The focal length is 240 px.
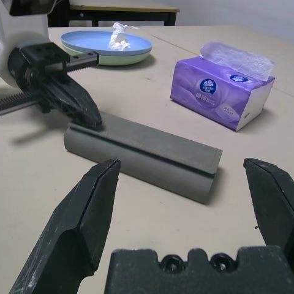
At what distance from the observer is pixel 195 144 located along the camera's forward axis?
246mm

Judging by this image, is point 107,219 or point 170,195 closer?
point 107,219

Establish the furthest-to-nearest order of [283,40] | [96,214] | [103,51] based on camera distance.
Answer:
[283,40]
[103,51]
[96,214]

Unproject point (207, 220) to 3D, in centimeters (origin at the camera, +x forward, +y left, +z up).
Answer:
(20.2, -5.1, -6.2)

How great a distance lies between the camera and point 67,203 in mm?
89

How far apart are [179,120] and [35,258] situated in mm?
287

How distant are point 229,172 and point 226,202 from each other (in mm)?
46

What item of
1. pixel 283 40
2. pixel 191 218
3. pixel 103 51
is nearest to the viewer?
pixel 191 218

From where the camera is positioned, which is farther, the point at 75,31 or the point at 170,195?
the point at 75,31

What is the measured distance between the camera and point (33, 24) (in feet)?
0.837

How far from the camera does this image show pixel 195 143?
0.812 feet

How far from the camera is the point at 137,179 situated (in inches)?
9.18

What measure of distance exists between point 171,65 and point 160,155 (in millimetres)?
371

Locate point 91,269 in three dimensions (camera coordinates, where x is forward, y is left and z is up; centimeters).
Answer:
(8.9, 2.0, -4.5)

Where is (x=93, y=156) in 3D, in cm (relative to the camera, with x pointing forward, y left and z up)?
(24.5, 5.3, -1.0)

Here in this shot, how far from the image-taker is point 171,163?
8.73 inches

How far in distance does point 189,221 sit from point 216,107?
0.608 ft

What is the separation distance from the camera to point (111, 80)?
42.3 cm

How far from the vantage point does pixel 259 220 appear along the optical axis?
0.103 metres

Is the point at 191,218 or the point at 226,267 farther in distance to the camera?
the point at 191,218

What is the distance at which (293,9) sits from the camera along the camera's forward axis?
1.192 m

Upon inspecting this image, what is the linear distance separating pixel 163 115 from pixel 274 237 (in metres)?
0.267

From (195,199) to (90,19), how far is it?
1275mm
